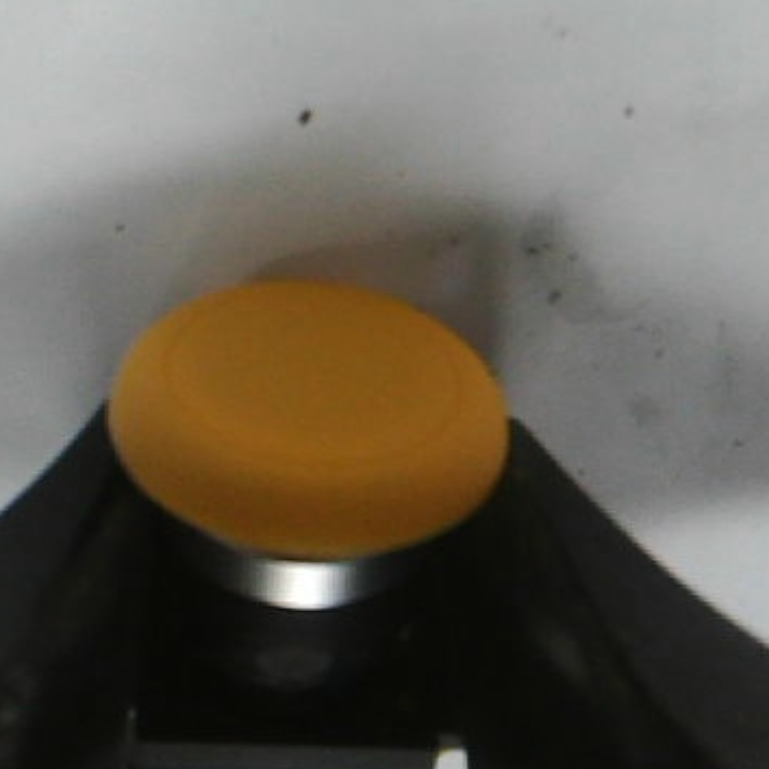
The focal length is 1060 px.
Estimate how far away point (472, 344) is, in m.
0.121
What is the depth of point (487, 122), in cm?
11.1
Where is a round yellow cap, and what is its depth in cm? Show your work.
Pixel: (313, 422)
Edges: (109, 420), (505, 420)
Apparent span = 505 - 109 = 396 px
Real span ≈ 3.8 cm
Depth = focal length · real span / apparent span = 1060 · 3.8 / 396 = 10.2 cm
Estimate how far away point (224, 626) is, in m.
0.100
